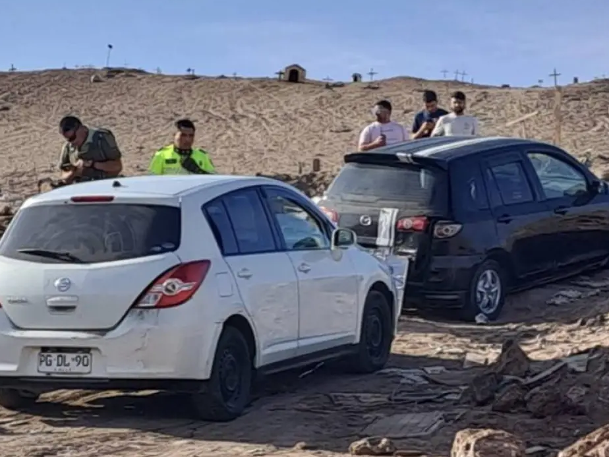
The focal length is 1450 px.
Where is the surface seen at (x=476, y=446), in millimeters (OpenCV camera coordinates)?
(872, 1101, 7366)

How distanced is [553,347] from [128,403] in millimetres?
3695

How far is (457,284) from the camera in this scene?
43.4ft

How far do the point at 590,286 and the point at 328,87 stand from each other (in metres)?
34.4

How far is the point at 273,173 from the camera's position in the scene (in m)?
29.9

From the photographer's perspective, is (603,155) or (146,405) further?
(603,155)

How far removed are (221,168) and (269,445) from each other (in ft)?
79.9

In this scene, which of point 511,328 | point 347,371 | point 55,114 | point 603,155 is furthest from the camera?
point 55,114

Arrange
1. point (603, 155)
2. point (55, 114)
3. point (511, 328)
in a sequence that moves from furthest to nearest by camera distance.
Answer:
point (55, 114), point (603, 155), point (511, 328)

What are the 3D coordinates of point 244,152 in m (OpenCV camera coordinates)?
(-1.50, -1.92, 36.45)

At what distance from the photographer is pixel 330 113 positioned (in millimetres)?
43511

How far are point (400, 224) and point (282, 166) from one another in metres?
19.1

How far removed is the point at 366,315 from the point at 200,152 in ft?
9.48

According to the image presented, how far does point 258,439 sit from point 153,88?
43192 millimetres

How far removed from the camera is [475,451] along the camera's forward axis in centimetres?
736

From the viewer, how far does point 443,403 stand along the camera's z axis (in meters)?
9.65

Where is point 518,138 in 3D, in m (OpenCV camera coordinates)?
(2.18, -0.91, 14.85)

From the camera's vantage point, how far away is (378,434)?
8.71 m

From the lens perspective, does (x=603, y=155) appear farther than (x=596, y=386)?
Yes

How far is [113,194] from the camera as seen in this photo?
9298 millimetres

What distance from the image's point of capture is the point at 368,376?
10953 millimetres

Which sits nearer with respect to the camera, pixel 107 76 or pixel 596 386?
pixel 596 386

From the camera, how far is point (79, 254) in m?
9.00
